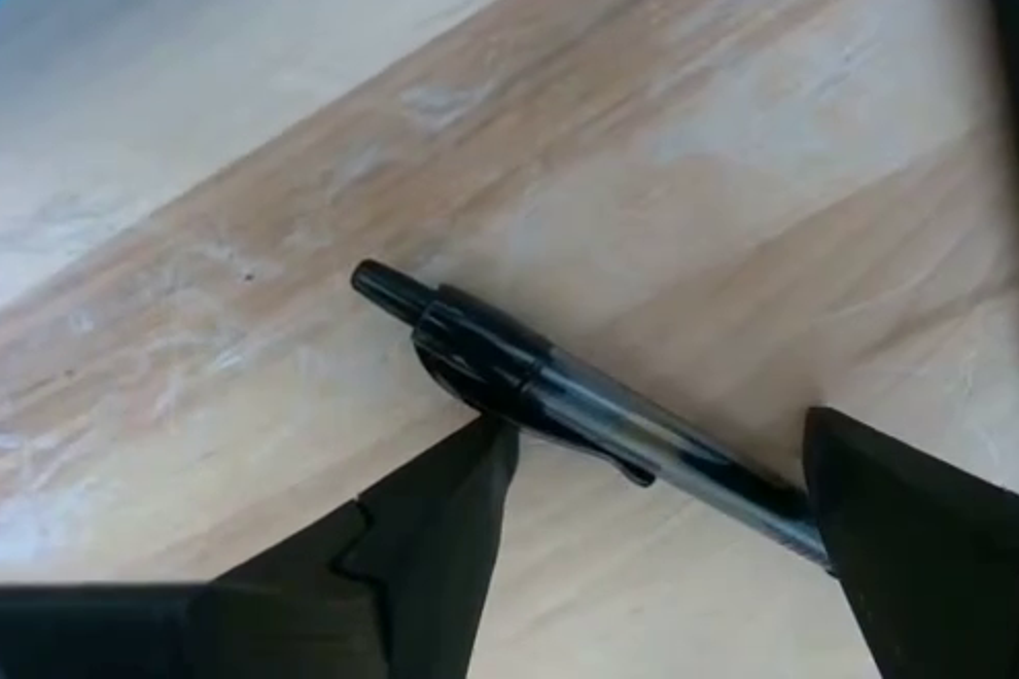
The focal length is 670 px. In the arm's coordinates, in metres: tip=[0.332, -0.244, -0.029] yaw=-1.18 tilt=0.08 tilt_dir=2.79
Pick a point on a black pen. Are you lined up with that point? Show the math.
Black pen: at (589, 418)
Spot straight below the gripper: (645, 432)
Gap right in the picture ≈ -0.008 m
Gap up in the picture ≈ 0.015 m
Picture right, in the arm's axes = (cos(yaw), sin(yaw)) = (cos(-1.18), sin(-1.18)) = (0.381, -0.925)
Picture up, in the arm's axes = (-sin(yaw), cos(yaw)) = (0.925, 0.381)
Move = gap right * picture right + gap up * picture up = -0.008 * (0.381, -0.925) + 0.015 * (0.925, 0.381) = (0.011, 0.013) m
New position = tip + move = (0.332, -0.244) + (0.011, 0.013) = (0.343, -0.231) m
Distance to move = sqrt(0.011^2 + 0.013^2) = 0.017 m
Lined up (within 0.02 m)? 0.017 < 0.02, so yes
